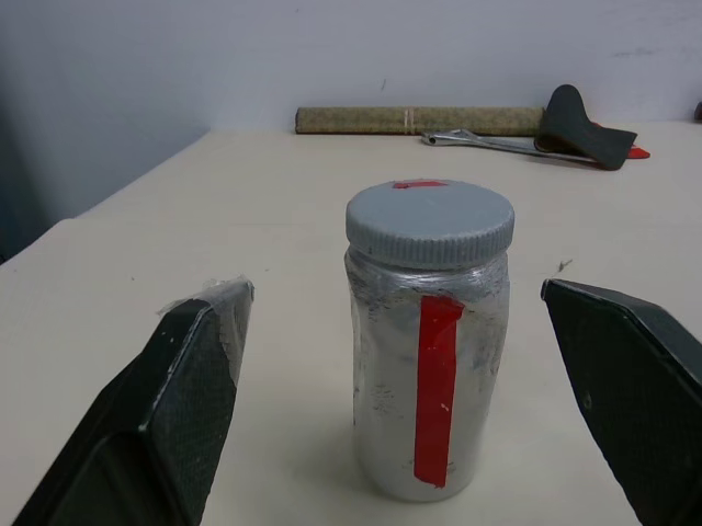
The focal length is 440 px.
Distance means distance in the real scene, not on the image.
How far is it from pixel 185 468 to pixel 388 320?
0.062 meters

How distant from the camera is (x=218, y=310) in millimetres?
79

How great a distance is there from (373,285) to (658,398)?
65 millimetres

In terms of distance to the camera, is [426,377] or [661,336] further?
[426,377]

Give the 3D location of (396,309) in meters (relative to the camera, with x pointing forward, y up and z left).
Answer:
(0.111, -0.012, -0.010)

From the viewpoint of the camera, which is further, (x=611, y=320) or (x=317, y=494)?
(x=317, y=494)

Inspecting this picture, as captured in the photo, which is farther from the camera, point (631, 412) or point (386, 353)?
point (386, 353)

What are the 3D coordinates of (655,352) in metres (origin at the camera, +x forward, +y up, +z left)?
(0.066, -0.014, -0.046)

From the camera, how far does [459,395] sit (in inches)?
4.90

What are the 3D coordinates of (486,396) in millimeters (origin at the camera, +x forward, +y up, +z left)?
(134, -42, -40)

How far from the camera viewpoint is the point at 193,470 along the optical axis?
0.067 m

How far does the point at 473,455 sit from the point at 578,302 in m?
0.083

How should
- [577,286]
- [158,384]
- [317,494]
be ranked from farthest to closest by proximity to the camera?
1. [317,494]
2. [577,286]
3. [158,384]

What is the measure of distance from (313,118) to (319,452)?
621 millimetres

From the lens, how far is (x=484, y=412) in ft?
0.455

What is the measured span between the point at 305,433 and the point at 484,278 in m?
0.100

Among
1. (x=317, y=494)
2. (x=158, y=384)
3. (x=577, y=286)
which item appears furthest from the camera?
(x=317, y=494)

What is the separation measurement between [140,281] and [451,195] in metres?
0.237

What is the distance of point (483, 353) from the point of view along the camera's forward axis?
12.0 cm

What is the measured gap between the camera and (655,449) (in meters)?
0.065

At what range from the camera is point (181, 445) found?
0.209ft

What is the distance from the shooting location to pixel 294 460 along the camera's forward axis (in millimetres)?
157

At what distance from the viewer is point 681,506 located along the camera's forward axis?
6.1 cm
